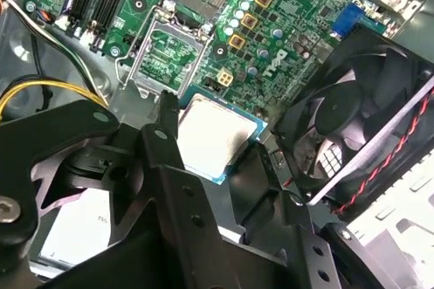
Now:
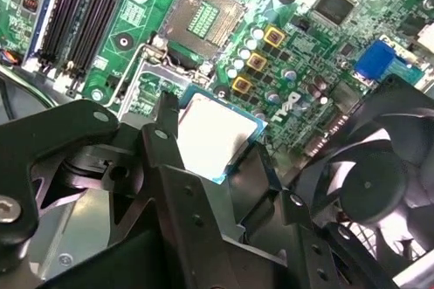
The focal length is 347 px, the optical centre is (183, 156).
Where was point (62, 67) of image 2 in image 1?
[87, 25]
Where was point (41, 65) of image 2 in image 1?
[70, 22]
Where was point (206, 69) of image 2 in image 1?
[207, 28]
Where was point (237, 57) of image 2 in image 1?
[233, 17]
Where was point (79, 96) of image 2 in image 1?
[100, 52]
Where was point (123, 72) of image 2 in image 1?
[137, 31]
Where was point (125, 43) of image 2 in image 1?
[140, 5]
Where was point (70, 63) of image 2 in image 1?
[93, 22]
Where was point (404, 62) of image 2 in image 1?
[373, 20]
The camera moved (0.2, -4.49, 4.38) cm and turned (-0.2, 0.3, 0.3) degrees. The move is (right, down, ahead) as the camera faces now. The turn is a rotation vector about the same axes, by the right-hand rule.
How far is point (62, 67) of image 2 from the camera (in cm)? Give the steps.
Match in image 1: (87, 25)
Lens distortion: small
Corrected for the turn = (87, 25) rotated by (0.2, -0.3, -0.3) degrees = (84, 24)
Shift in y = 24 - 67 = -43 px
Pixels from centre = 24 - 156 = -132 px
Depth = (focal length × move down - pixels from centre × move ahead) / shift = (347 × (-4.49) - (-132) × 4.38) / (-43) = (-1558.03 - (-578.16)) / (-43) = -979.87 / (-43) = 22.8 cm
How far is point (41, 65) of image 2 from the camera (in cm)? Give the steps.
Match in image 1: (70, 22)
Lens distortion: small
Corrected for the turn = (70, 22) rotated by (0.2, -0.3, -0.3) degrees = (67, 21)
Shift in y = 21 - 65 = -44 px
Pixels from centre = 21 - 156 = -135 px
Depth = (focal length × move down - pixels from centre × move ahead) / shift = (347 × (-4.49) - (-135) × 4.38) / (-44) = (-1558.03 - (-591.3)) / (-44) = -966.73 / (-44) = 22.0 cm
